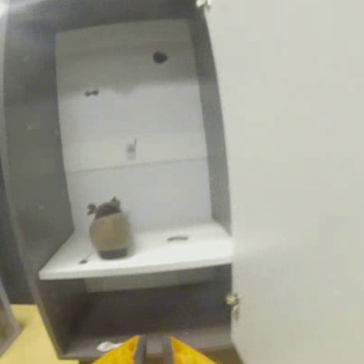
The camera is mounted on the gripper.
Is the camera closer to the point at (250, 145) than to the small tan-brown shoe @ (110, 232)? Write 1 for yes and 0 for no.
1
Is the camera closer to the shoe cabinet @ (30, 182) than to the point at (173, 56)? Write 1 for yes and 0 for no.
1
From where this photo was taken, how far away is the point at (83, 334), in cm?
50.6 centimetres or so.
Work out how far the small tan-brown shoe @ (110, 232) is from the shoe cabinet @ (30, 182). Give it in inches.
Straight line: 6.8 inches.
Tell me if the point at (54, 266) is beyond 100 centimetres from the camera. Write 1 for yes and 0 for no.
0
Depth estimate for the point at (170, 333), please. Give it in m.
That's 0.511 metres.
